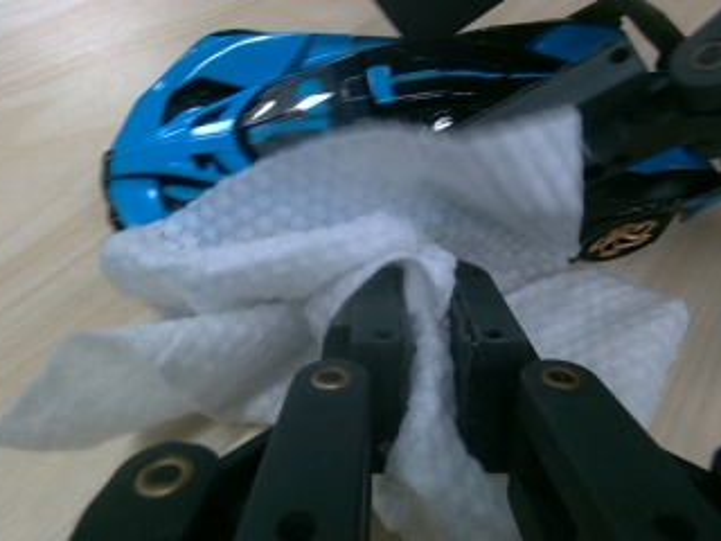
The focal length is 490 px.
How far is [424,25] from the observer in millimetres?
121

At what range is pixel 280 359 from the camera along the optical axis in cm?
8.6

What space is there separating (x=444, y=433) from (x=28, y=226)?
0.11 metres

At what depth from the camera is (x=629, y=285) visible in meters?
0.10

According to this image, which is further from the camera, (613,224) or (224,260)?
(613,224)

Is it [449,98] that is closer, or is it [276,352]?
[276,352]

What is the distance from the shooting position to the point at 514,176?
74 millimetres

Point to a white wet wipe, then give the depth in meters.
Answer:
(345, 237), 0.078 meters

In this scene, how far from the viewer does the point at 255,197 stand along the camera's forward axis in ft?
0.25

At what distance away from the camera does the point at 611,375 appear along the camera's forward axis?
84 mm

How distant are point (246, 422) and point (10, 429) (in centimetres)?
3.8

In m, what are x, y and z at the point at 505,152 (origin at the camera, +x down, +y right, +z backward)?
(-0.017, 0.021, -0.071)

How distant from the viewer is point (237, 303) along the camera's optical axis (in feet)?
0.26

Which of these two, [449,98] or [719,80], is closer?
[719,80]

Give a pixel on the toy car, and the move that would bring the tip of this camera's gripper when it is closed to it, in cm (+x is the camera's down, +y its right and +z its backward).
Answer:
[266,100], offset (-4.7, -3.4, -0.1)

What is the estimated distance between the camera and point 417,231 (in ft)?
0.28

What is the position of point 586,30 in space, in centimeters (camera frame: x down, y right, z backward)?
(-6.5, 6.1, -13.0)

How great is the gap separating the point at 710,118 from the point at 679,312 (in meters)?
0.04

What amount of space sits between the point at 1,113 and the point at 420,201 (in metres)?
0.12
